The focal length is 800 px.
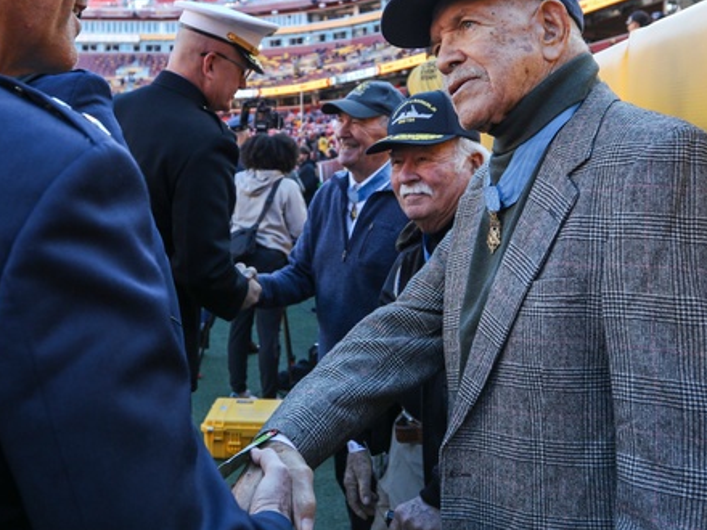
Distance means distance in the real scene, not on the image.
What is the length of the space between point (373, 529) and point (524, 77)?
1.62m

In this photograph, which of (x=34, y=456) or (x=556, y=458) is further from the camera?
(x=556, y=458)

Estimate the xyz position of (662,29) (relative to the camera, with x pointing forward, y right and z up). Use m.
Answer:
(1.69, 0.62, 0.48)

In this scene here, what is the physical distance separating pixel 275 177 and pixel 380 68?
46.7 meters

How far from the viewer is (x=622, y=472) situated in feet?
4.31

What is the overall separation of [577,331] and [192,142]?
2.06m

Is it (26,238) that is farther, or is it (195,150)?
(195,150)

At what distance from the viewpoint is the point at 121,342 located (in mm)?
793

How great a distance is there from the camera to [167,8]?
208ft

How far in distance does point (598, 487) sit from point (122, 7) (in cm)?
6798

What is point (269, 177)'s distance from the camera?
6011 mm

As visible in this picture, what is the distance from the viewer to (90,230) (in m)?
0.79

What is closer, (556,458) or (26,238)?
(26,238)

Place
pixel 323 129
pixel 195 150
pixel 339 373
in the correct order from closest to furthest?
pixel 339 373, pixel 195 150, pixel 323 129

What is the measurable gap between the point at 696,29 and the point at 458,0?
1.55ft

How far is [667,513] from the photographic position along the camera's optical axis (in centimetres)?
125

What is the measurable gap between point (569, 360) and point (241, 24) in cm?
236

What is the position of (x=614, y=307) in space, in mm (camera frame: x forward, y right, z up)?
(1318, 404, -64)

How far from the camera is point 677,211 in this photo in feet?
4.19

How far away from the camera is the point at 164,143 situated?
3091 millimetres

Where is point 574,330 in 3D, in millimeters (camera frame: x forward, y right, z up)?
(1396, 363, -106)

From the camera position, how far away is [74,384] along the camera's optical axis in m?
0.76

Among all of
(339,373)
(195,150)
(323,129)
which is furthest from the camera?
(323,129)
